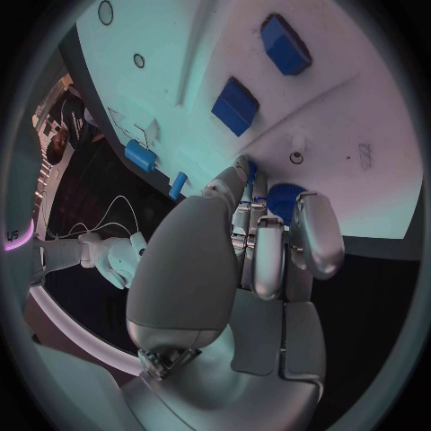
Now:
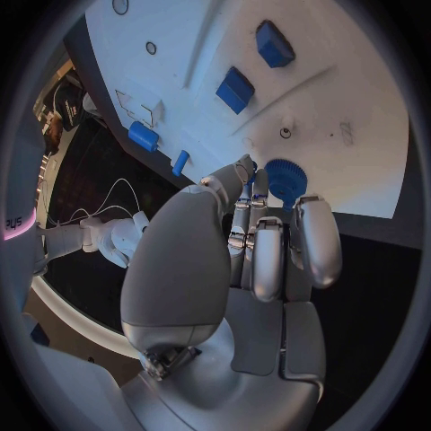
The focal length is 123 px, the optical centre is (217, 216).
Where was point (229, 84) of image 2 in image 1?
[227, 100]
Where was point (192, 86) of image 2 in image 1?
[186, 103]
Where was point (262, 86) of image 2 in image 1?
[268, 101]
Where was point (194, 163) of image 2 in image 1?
[193, 185]
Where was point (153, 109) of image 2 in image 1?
[146, 129]
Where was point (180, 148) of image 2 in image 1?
[177, 169]
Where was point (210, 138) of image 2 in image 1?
[209, 160]
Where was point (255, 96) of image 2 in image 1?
[260, 113]
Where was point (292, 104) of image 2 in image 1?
[304, 123]
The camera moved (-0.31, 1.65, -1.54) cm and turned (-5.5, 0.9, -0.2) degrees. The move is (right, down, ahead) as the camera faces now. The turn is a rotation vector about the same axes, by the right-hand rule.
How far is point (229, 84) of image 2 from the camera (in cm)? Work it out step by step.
Match in image 1: (227, 100)
Lens distortion: small
Without the rotation = (227, 100) rotated by (5.5, -0.9, 0.2) degrees = (226, 76)
Shift in y = 76 - 84 = -8 px, too small to triangulate
Estimated depth ≈ 6.2 cm
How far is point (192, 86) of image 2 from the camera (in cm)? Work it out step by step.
Match in image 1: (186, 103)
Lens distortion: too large to triangulate
Estimated depth ≈ 9.7 cm
